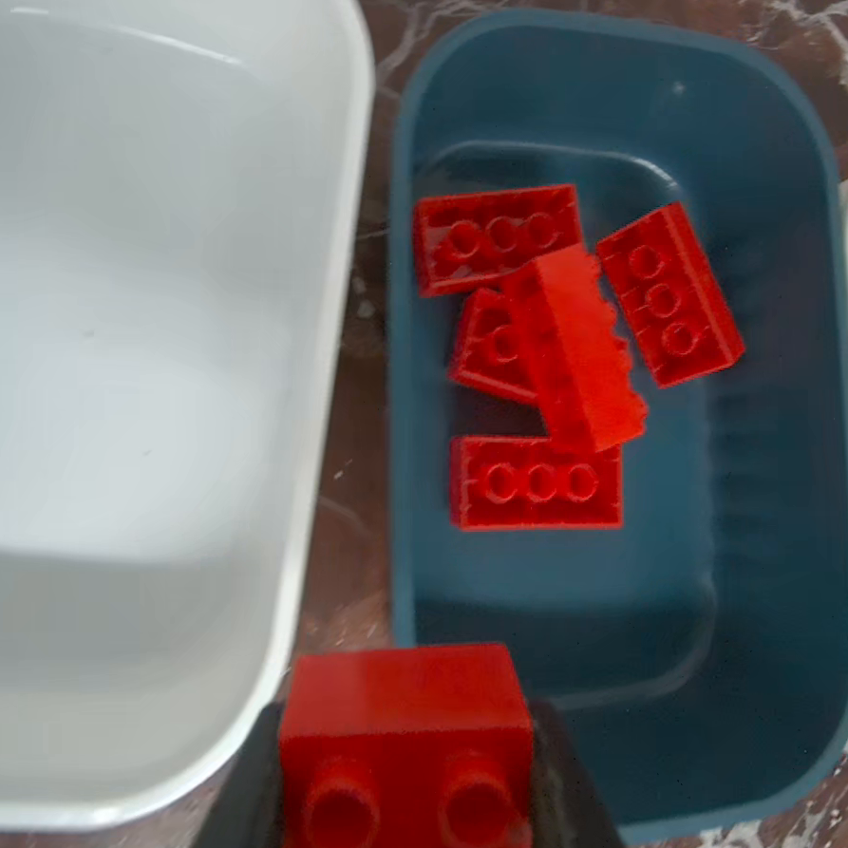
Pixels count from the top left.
Input: How long is the red lego at (574, 355) please?
[1] 63 mm
[2] 88 mm
Output: 1
Input: the red lego at (574, 355) how wide
[1] 110 mm
[2] 51 mm
[3] 75 mm
[4] 35 mm
Output: 4
Input: Roughly how far is the teal container at (682, 629) from the red lego at (574, 355) in the actual scene?
[1] 68 mm
[2] 136 mm
Output: 2
